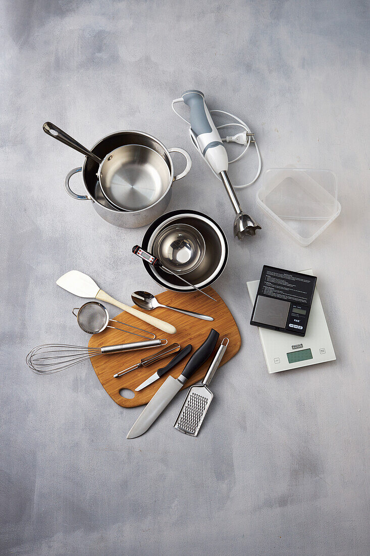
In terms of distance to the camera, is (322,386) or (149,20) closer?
(322,386)

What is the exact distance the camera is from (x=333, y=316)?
1053mm

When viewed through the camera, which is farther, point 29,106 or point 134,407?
point 29,106

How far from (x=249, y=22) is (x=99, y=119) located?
0.56 meters

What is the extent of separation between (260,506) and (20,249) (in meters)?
0.92

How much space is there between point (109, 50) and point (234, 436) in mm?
1168

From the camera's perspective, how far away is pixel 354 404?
40.1 inches

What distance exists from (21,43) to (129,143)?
1.76 ft

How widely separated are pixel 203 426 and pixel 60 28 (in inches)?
49.1

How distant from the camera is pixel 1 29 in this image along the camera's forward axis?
122 centimetres

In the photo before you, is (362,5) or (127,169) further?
(362,5)

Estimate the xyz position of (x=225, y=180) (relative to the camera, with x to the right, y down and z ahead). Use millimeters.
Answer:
(108, -262, 1055)

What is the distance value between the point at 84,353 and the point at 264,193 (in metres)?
0.65

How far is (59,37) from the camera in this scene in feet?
3.98

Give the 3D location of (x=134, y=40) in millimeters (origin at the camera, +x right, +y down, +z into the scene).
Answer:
(-155, -728, 1206)

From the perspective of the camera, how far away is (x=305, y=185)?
1.11 metres

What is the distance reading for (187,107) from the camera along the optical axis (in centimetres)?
117

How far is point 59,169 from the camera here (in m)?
1.14

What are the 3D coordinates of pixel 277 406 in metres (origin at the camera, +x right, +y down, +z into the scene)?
(0.24, 0.33, 1.01)

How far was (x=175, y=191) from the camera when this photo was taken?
1.11m

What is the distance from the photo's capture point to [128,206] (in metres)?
1.03
